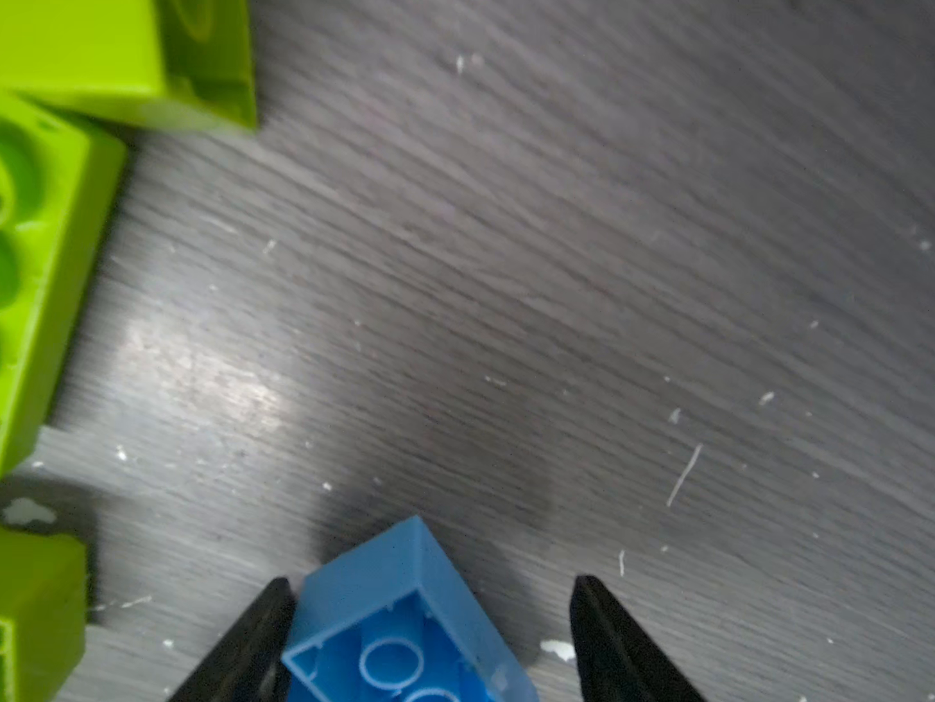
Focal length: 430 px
<question>How far is the blue brick at (402, 629) from my fingertips (cm)? Just the number.</question>
<answer>1.3</answer>
